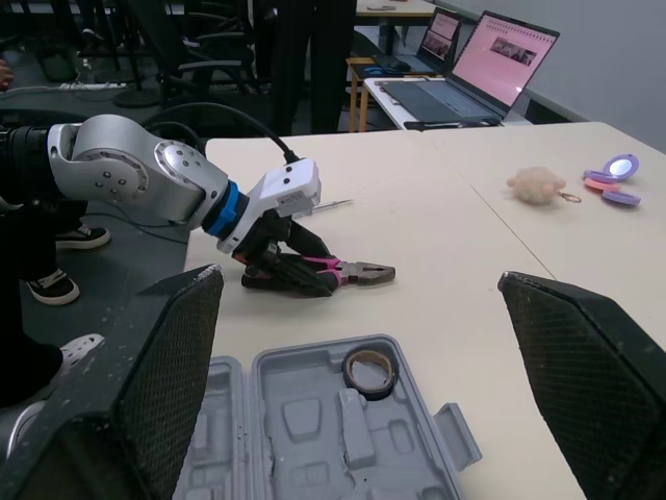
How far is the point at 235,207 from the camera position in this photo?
37.5 centimetres

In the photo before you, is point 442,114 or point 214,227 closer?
point 214,227

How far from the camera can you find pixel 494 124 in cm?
111.2

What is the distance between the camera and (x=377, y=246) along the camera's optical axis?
18.79 inches

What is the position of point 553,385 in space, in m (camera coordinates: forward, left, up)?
(0.080, -0.043, -0.027)

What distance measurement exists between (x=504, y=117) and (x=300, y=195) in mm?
982

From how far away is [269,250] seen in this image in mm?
376

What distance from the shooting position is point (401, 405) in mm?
300

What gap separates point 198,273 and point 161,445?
36 mm

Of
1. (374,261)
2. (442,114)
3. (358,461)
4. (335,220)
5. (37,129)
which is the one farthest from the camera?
(442,114)

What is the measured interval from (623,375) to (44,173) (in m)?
0.374

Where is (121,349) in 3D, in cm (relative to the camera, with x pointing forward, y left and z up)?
(6.2, 3.3, -1.5)

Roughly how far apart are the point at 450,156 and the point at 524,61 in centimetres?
65.2

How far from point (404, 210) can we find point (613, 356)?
19.26 inches

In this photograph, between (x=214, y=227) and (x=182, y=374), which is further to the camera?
(x=214, y=227)

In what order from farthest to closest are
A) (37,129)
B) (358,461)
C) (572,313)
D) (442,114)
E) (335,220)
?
(442,114)
(335,220)
(37,129)
(358,461)
(572,313)

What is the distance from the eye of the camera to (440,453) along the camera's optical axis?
0.263m

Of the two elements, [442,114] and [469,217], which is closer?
[469,217]

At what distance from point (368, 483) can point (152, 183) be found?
0.278 meters

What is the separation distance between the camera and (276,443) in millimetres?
275

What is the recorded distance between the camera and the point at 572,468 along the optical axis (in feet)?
0.246

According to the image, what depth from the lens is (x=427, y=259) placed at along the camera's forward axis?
46.0cm

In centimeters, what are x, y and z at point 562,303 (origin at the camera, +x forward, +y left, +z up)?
(7.7, -4.3, -1.0)
